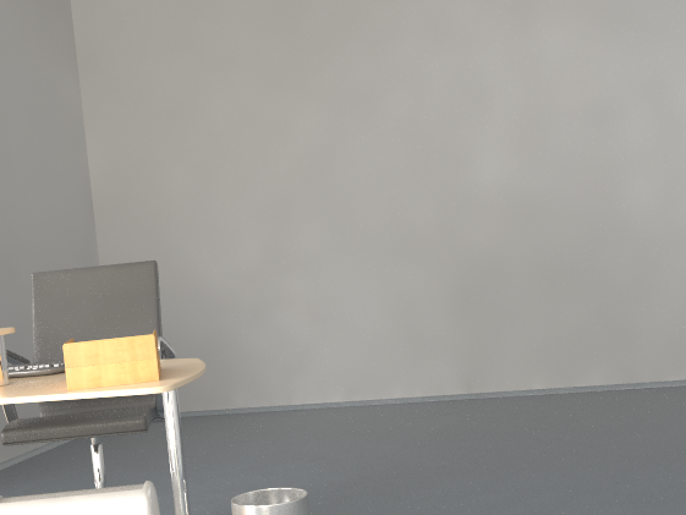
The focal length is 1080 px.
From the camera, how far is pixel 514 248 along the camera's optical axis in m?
6.86

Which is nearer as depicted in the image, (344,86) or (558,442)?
(558,442)

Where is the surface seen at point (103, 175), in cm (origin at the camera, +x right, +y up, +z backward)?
(-165, 57, -743)

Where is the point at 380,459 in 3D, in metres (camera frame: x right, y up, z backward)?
(0.18, -0.97, -5.18)

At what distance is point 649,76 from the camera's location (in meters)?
6.68

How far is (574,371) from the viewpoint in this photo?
268 inches

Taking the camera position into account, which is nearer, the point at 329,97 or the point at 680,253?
the point at 680,253

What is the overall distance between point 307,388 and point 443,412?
110 centimetres

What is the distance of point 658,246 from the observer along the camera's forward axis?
669 cm

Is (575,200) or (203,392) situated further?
(203,392)

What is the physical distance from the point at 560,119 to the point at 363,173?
126 centimetres

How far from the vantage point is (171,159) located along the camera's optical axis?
24.0 ft

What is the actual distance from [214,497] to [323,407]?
249 centimetres

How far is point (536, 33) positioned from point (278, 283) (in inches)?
88.8

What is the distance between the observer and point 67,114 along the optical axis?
23.7ft

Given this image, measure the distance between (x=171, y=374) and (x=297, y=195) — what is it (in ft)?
14.5

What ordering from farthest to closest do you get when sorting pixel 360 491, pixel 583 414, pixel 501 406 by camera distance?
pixel 501 406 > pixel 583 414 > pixel 360 491

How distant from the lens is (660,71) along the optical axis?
6.66 meters

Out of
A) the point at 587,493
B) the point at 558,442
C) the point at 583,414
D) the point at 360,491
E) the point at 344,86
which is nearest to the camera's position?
the point at 587,493

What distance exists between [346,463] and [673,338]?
2.53m

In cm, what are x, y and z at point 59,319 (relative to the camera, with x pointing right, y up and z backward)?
(-107, -23, -401)

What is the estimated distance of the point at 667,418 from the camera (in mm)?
5571

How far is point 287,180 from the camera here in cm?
715
